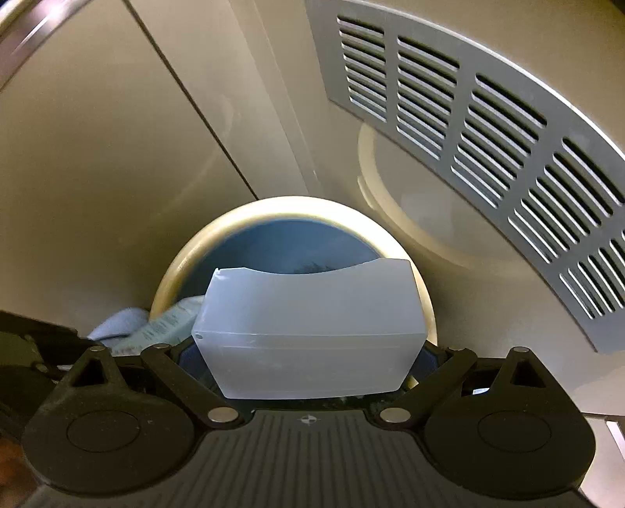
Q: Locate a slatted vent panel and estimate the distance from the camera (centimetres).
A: 488,148, 9.6 centimetres
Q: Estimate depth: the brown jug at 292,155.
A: No brown jug in view, so I can't say.
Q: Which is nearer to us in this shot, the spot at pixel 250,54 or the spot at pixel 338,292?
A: That's the spot at pixel 338,292.
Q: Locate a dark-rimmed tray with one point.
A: No dark-rimmed tray in view, so I can't say.
